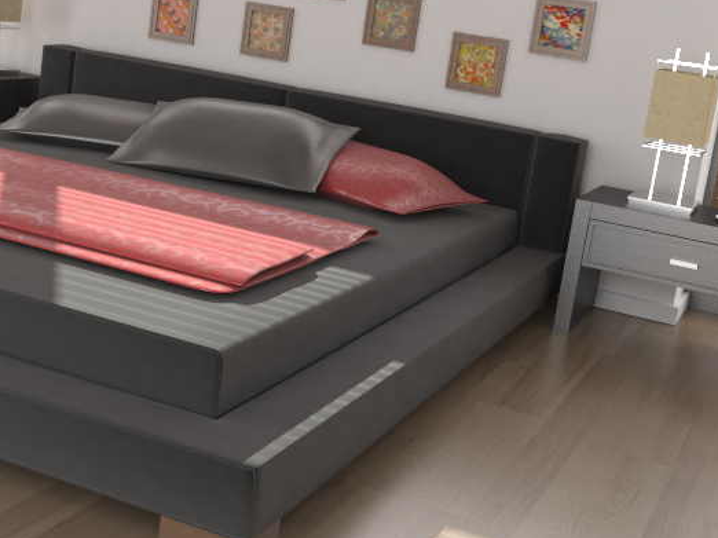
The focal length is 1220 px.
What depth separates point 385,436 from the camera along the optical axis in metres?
2.77

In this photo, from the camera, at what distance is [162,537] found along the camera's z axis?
2.14 m

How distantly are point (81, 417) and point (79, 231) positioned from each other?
69cm

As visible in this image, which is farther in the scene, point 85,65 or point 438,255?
point 85,65

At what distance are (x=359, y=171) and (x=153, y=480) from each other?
1825mm

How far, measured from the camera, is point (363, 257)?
3.08 meters

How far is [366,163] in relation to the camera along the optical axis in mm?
3800

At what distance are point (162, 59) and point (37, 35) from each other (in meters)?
0.61

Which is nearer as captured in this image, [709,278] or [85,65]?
[709,278]

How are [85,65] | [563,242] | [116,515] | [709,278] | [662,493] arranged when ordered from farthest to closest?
[85,65]
[563,242]
[709,278]
[662,493]
[116,515]

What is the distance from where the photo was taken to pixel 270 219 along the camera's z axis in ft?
10.5

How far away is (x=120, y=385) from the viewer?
2282mm

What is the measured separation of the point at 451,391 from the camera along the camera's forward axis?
10.3 ft

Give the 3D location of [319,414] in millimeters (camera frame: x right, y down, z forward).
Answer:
(-75, 273, 2309)

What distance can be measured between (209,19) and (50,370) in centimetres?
259

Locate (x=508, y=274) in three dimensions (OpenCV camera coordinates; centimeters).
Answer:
(45, 2, 369)

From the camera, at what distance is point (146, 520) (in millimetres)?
2197

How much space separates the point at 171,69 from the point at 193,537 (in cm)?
273

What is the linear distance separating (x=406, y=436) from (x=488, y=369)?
0.64 meters

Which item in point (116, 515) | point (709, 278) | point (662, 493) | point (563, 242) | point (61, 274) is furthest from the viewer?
point (563, 242)

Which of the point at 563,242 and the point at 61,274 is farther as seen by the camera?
the point at 563,242

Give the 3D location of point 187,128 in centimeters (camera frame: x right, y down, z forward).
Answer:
(-55, -45, 385)

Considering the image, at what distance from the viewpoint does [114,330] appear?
2.27 meters
